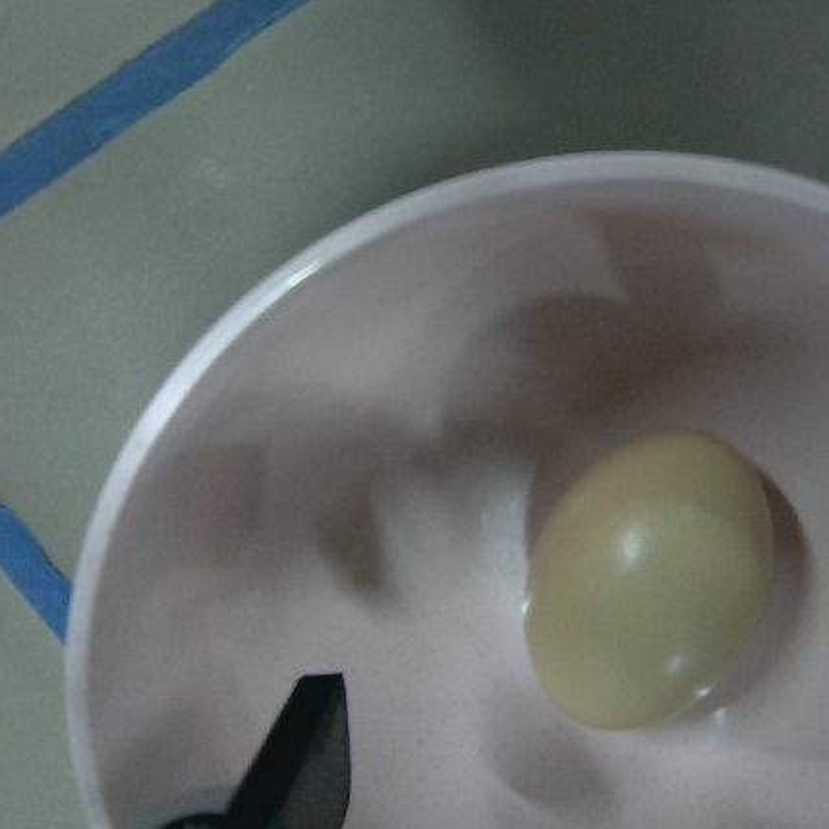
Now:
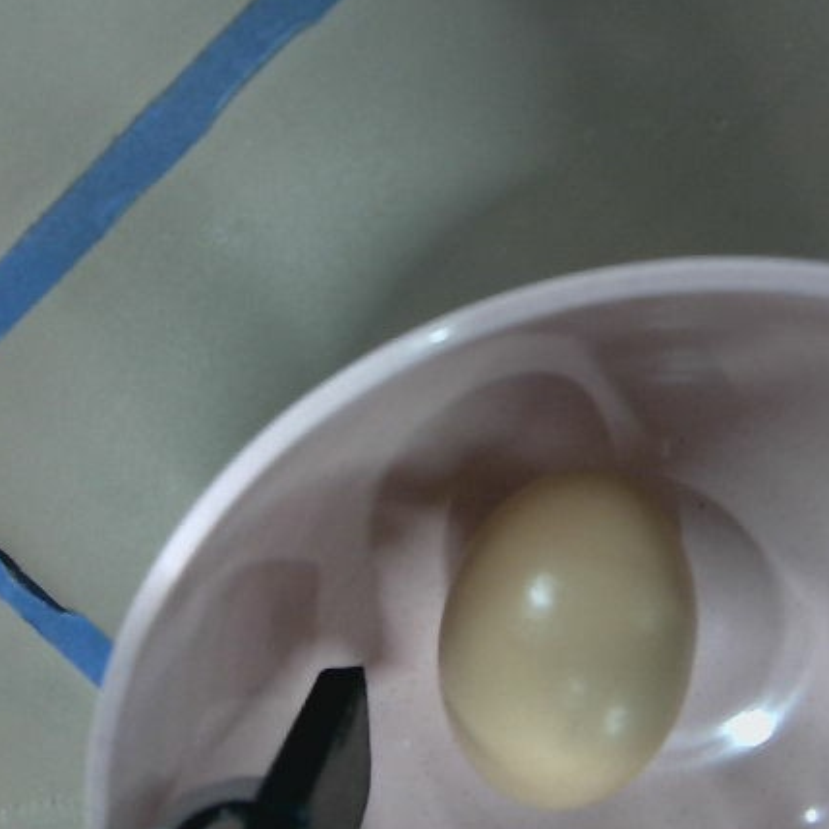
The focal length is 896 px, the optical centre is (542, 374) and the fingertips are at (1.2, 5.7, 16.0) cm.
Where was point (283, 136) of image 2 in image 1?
[283, 86]
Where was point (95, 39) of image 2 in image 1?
out of view
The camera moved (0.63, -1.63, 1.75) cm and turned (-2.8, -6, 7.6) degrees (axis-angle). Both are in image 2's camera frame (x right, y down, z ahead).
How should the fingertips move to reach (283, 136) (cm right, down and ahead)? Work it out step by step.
Same point in image 1: (283, 86)
Lens distortion: small
Without the rotation = (283, 86) rotated by (2.8, 6, -7.6) degrees = (341, 76)
Shift in y = 76 − 136 = -60 px
Pixels from centre = 76 − 374 = -298 px
Depth = (focal length × move down − pixels from centre × move ahead) ÷ shift = (896 × (-1.63) − (-298) × 1.75) ÷ (-60) = (-1460.48 − (-521.5)) ÷ (-60) = -938.98 ÷ (-60) = 15.6 cm
Right of the camera = (x − centre x) × depth ÷ focal length = (283 − 542) × 15.6 ÷ 896 = -4.5 cm
Down from the camera = (y − centre y) × depth ÷ focal length = (136 − 374) × 15.6 ÷ 896 = -4.1 cm
Offset = (right, down, depth) − fingertips = (-4.5, -4.1, 15.6) − (1.2, 5.7, 16.0) = (-5.7, -9.8, -0.4) cm
Between the fingers? no
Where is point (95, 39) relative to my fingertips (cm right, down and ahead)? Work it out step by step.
Same point in image 1: out of view, so can't triangulate
Estimated depth ≈ 15.4 cm
Right of the camera = (x − centre x) × depth ÷ focal length = (95 − 542) × 15.4 ÷ 896 = -7.7 cm
Down from the camera = (y − centre y) × depth ÷ focal length = (39 − 374) × 15.4 ÷ 896 = -5.8 cm
Offset = (right, down, depth) − fingertips = (-7.7, -5.8, 15.4) − (1.2, 5.7, 16.0) = (-8.9, -11.5, -0.6) cm
Between the fingers? no
